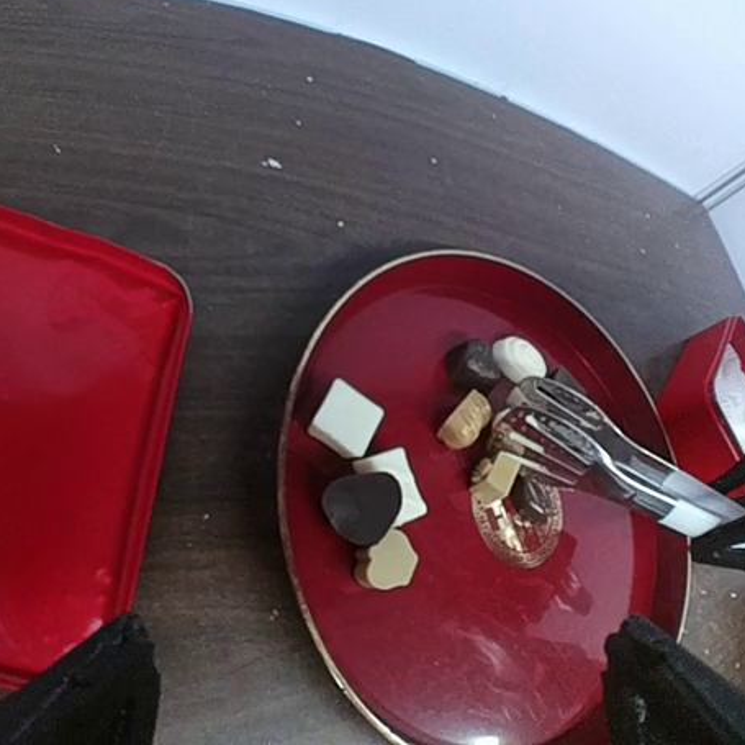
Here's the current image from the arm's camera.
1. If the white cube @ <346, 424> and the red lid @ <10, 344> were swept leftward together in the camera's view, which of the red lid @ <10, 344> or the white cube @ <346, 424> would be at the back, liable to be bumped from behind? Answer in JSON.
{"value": "the white cube"}
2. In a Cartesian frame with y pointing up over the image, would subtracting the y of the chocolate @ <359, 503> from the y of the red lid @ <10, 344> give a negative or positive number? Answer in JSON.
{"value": "positive"}
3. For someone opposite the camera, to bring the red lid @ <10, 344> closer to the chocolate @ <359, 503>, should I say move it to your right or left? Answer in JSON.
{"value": "left"}
